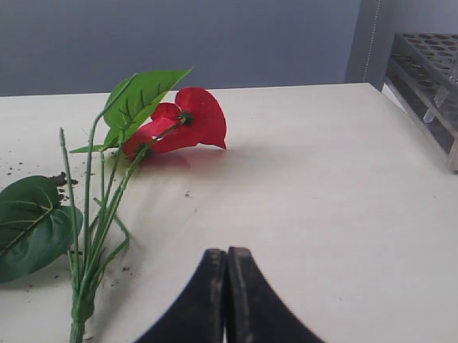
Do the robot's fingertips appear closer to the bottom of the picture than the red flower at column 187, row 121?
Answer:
Yes.
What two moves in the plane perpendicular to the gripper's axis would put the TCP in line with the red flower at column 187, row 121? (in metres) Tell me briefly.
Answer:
Go 0.046 metres left and 0.034 metres down.
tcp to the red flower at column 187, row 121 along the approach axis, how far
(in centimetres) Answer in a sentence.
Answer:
The axial distance from the jaws to the red flower at column 187, row 121 is 36.6 centimetres.
